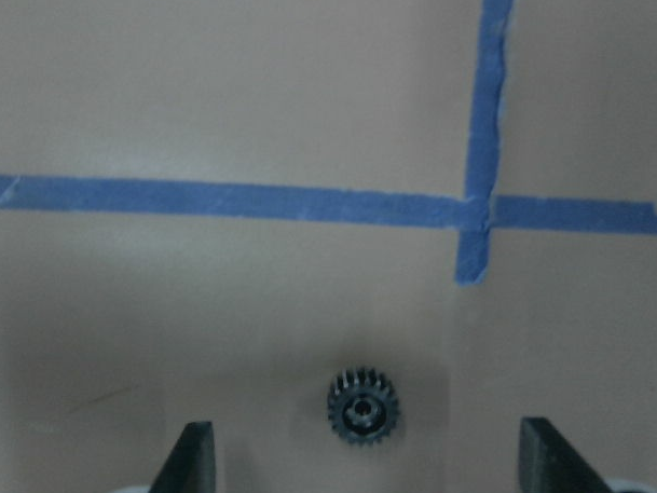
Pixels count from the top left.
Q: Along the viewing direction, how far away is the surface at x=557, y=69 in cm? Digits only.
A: 14.8
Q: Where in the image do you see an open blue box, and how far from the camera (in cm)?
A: open blue box not visible
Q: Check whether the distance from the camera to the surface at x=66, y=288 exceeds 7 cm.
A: yes
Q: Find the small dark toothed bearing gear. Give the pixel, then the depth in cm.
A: x=361, y=407, 15.5 cm
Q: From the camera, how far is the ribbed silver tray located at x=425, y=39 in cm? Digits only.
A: no ribbed silver tray visible
